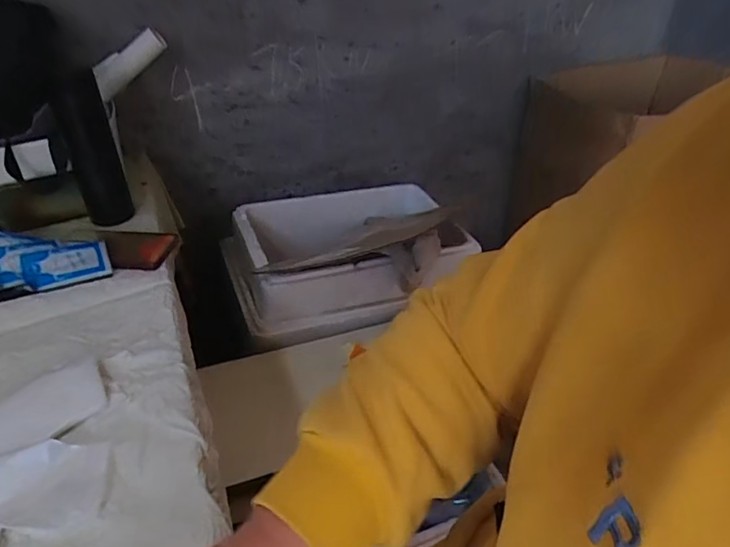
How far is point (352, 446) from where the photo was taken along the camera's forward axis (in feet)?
0.964

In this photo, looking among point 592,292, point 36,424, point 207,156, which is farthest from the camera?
point 207,156

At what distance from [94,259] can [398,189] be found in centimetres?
65.8

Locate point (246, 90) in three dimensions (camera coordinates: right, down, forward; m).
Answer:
(-0.213, -0.328, 0.893)

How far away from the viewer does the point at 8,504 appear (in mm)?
363

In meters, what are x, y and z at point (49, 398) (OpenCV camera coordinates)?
(-0.279, 0.110, 0.429)

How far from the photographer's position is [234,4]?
0.780 meters

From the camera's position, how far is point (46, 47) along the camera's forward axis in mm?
580

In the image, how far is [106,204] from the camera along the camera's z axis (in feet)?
2.284

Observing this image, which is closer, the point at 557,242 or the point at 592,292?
the point at 592,292

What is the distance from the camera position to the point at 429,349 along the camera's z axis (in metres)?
0.333

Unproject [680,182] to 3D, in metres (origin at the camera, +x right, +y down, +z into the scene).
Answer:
(0.116, -0.033, 0.193)

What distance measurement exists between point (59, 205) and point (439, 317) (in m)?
0.603

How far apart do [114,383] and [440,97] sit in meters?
0.824

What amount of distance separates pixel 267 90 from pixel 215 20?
140mm

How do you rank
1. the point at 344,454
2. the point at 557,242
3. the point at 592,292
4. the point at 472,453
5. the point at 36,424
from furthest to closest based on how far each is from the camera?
the point at 36,424 > the point at 472,453 > the point at 344,454 > the point at 557,242 > the point at 592,292

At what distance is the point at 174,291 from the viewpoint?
58.7cm

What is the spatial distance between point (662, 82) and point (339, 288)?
0.932 metres

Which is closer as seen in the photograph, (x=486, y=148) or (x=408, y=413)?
(x=408, y=413)

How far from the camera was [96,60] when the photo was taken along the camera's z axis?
80.1 cm

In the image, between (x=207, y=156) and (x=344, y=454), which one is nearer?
(x=344, y=454)

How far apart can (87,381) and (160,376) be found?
0.212 ft

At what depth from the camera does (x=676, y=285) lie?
7.56 inches
